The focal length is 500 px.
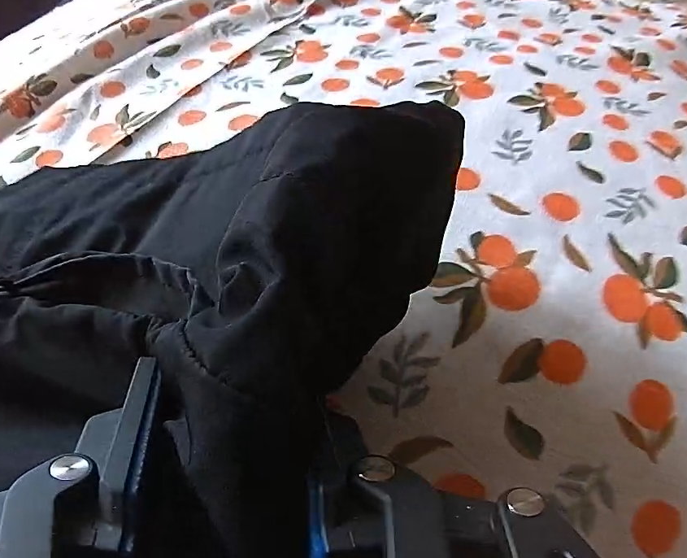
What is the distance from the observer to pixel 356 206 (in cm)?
11.5

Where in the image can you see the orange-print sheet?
(632,198)

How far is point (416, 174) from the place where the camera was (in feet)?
0.42

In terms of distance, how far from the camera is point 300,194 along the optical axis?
10.8 cm

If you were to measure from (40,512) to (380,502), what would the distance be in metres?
0.05

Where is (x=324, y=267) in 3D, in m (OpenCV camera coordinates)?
(-0.004, -0.002, 0.108)

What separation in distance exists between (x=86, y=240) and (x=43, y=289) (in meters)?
0.03

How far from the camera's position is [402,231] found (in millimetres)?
124

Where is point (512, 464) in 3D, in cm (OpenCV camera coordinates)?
(5.1, 5.3, 14.0)

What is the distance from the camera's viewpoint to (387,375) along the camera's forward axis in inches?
6.40

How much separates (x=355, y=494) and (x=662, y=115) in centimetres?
29.3

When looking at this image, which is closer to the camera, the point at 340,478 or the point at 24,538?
the point at 24,538

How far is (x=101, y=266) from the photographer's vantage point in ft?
0.54

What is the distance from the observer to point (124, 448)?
0.259ft

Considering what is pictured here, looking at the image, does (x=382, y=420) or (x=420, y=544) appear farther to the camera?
(x=382, y=420)

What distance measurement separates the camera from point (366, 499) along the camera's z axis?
7.8 centimetres

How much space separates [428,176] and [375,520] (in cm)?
8.5
